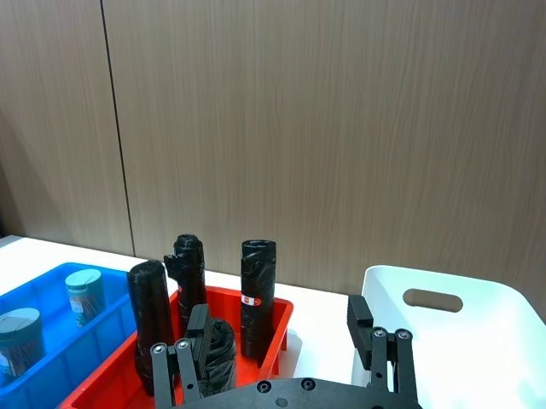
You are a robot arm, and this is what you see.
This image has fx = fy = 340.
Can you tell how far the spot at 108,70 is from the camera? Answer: 64.3 cm
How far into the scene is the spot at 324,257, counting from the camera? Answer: 62.6 cm
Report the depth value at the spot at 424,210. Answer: 54.8 cm
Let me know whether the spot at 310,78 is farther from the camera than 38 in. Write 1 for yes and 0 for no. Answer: 0
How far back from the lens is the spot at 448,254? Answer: 55.8 cm
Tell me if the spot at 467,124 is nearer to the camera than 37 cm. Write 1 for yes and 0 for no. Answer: 0
